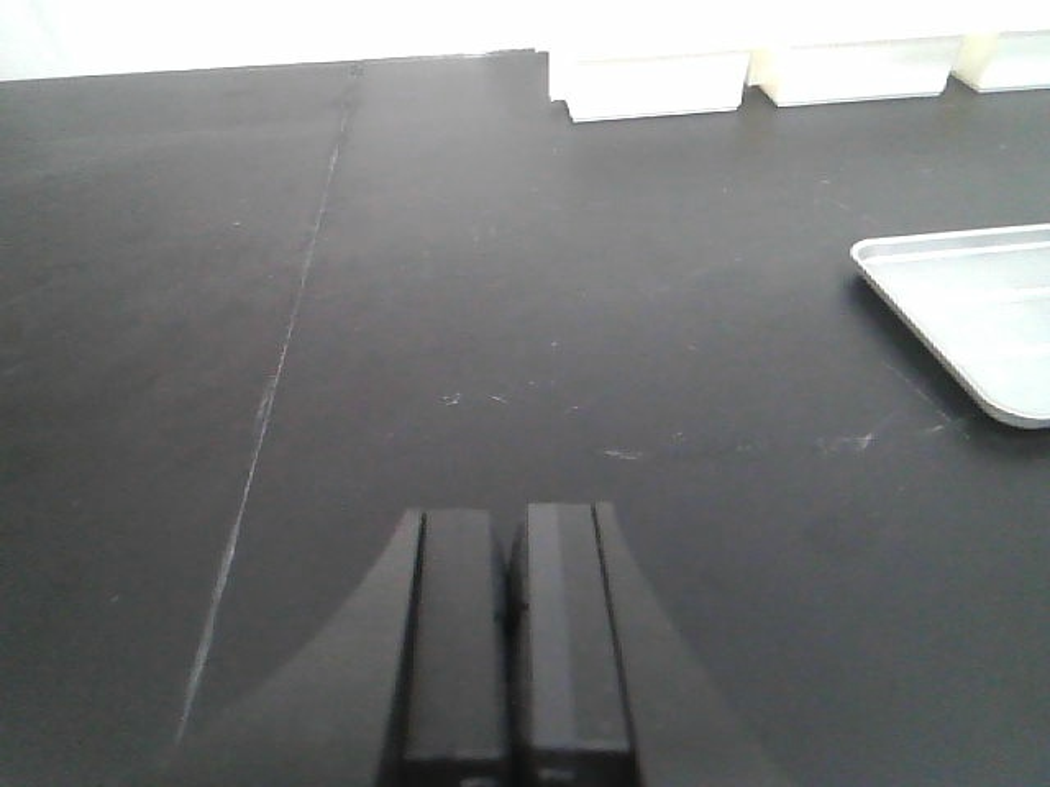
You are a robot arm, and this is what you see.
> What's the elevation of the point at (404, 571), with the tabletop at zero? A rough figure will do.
Its height is 15 centimeters.
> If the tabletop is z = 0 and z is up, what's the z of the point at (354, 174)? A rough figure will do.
It's 0 centimeters up.
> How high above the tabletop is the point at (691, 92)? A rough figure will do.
Its height is 2 centimeters.
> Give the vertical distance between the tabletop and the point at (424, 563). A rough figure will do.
Its height is 15 centimeters.
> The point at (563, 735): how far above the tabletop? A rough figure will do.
Its height is 15 centimeters.
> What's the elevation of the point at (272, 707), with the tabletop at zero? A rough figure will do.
Its height is 16 centimeters.
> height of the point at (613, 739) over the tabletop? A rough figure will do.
It's 15 centimeters up.
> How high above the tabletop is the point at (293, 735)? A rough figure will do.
Its height is 16 centimeters.
